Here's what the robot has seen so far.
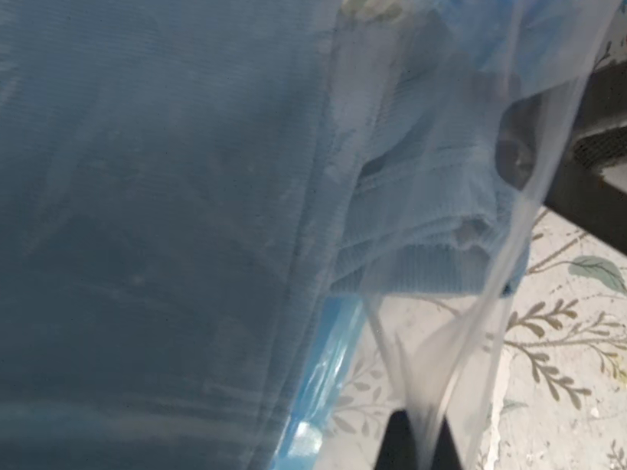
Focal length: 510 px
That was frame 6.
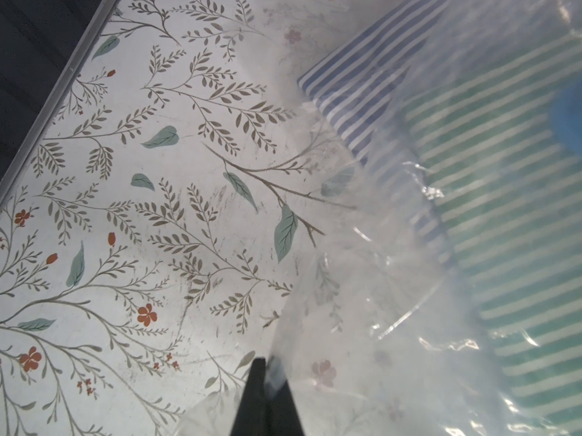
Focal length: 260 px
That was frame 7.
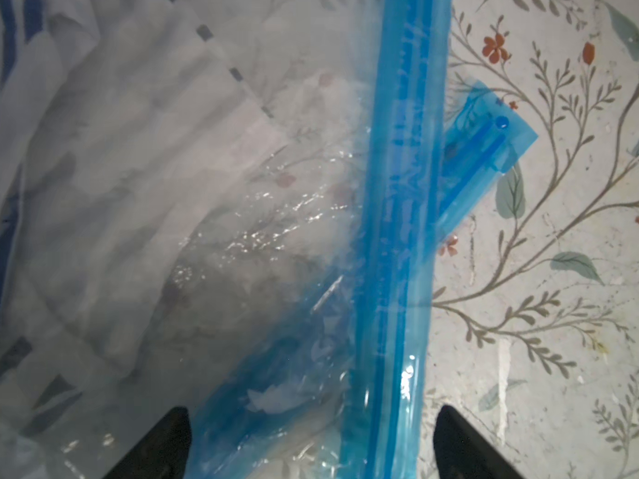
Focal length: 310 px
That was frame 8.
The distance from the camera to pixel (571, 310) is 5.6 inches.
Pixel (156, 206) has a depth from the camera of 4.6 inches.
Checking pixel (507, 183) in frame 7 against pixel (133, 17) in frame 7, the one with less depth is pixel (507, 183) in frame 7.
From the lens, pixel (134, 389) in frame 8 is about 4.4 inches away.
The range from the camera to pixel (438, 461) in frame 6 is 3.3 inches.
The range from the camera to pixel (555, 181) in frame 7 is 6.0 inches.
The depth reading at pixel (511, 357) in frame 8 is 5.3 inches.
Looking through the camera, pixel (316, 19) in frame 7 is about 9.6 inches away.
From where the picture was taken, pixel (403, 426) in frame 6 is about 3.6 inches away.
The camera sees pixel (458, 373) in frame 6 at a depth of 7.4 inches.
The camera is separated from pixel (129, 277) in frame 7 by 7.4 inches.
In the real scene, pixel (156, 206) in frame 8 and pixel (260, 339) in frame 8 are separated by 2.5 inches, point to point.
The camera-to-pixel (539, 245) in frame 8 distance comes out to 5.6 inches.
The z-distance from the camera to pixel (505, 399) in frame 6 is 7.4 inches.
